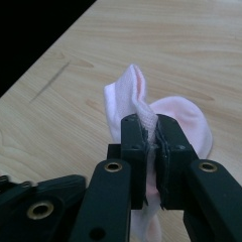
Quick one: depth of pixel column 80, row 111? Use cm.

The camera is 27.8 cm from pixel column 80, row 111.

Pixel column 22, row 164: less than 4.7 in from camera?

No

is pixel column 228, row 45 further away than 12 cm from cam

Yes

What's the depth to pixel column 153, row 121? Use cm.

It's about 9.9 cm away.

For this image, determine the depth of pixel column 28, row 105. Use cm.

Around 32.4 cm.

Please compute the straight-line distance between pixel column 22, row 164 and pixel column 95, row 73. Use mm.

Best guess: 151 mm.

